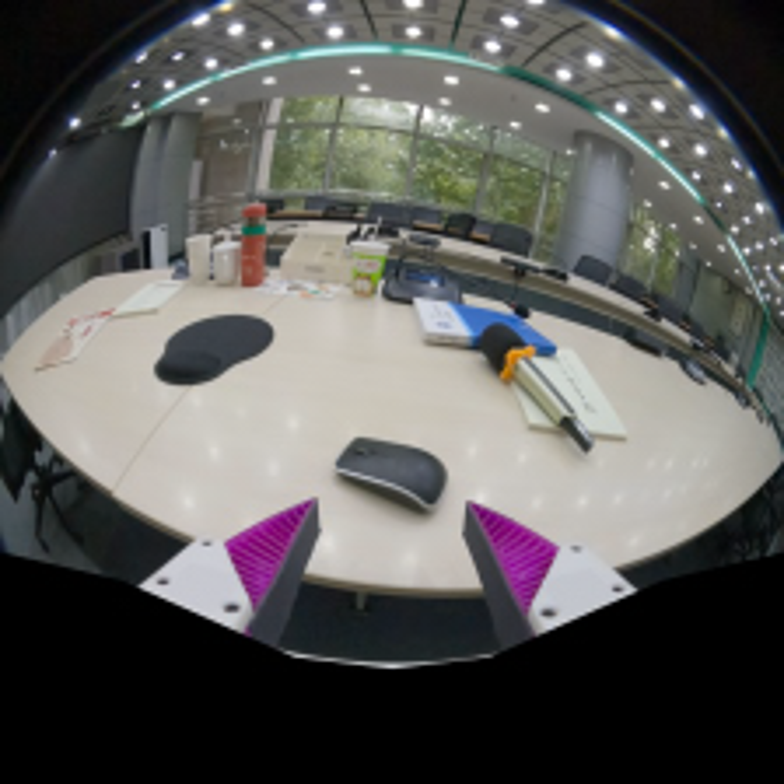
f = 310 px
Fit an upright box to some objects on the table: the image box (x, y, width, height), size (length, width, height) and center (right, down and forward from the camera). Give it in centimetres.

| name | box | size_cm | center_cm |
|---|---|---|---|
| black computer mouse | [336, 438, 112, 73] | [10.1, 5.6, 2.7] | [-0.1, 7.9, 28.6] |

